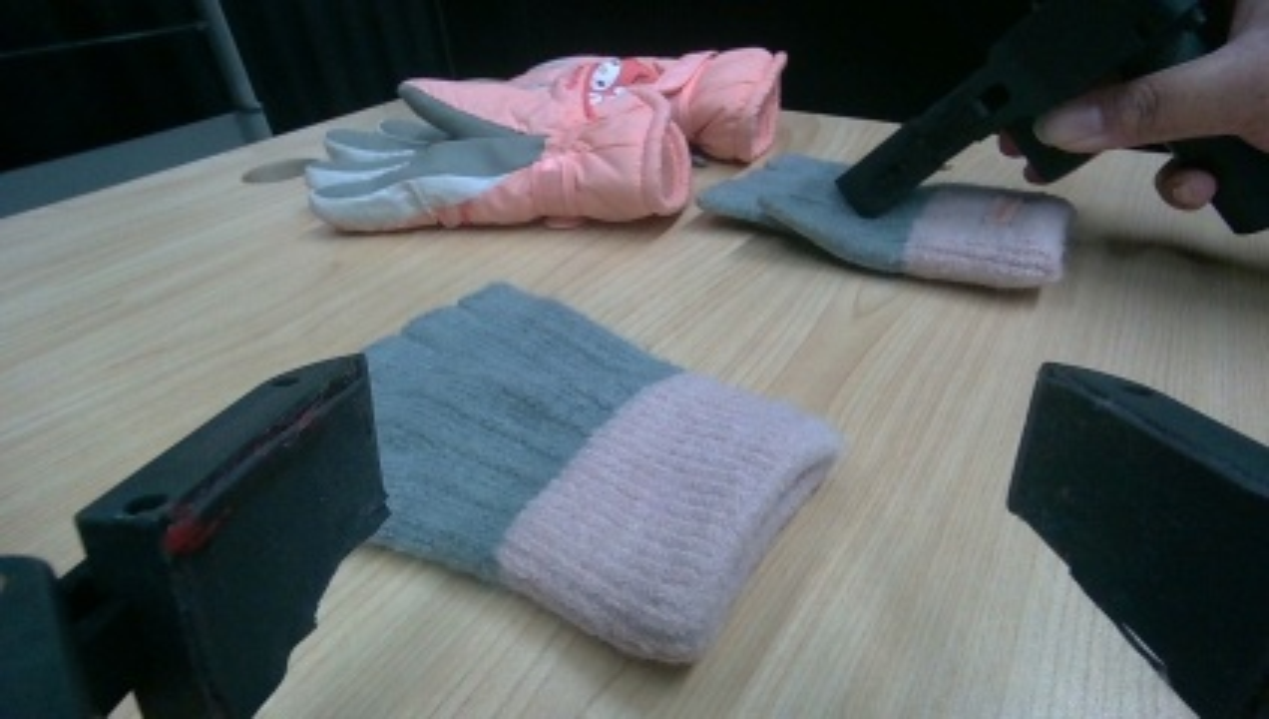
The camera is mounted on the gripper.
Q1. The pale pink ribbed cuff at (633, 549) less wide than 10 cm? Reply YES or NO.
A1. YES.

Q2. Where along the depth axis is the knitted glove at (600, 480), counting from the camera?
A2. 16.0 cm, roughly.

